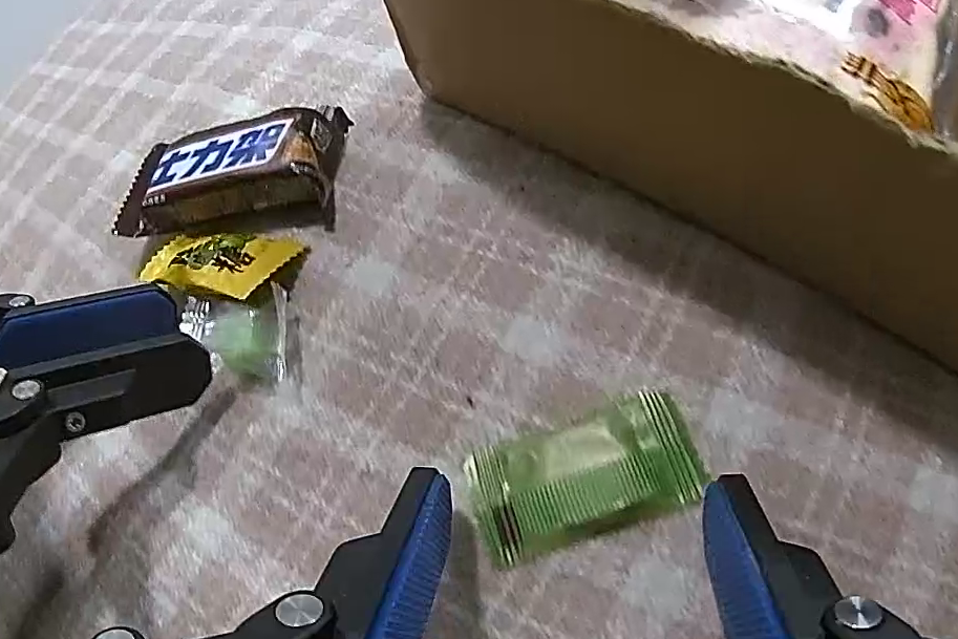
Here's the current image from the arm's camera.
Between the brown chocolate bar and the green wafer packet, the one more in the foreground is the green wafer packet.
The true width of the green wafer packet is 2.2 centimetres.
The physical length of the green wafer packet comes to roughly 4.7 centimetres.
In the real scene, the brown chocolate bar at x=278, y=160 and the green wafer packet at x=627, y=463 are separated by 12.3 centimetres, point to point.
